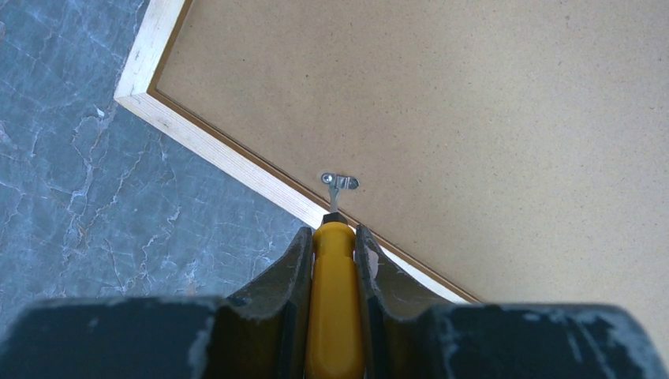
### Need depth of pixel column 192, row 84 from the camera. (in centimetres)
Around 19.0cm.

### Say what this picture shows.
The picture shows a gripper holding a yellow-handled tool against a small metal fitting on a wood-framed brown board.

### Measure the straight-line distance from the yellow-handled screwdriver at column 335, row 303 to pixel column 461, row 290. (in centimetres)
Around 16.1cm.

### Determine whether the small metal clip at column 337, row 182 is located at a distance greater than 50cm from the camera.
No.

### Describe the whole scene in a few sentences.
A flat brown board with a pale wooden frame lies on a blue-grey, marble-patterned surface. A dark gripper at the bottom of the view holds a tool with a yellow handle, its tip reaching over the frame's edge. A small metal fitting sits on the board near the tip of the tool.

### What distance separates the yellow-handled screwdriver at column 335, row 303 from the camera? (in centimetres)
Around 9.6cm.

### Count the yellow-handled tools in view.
There is one yellow-handled tool.

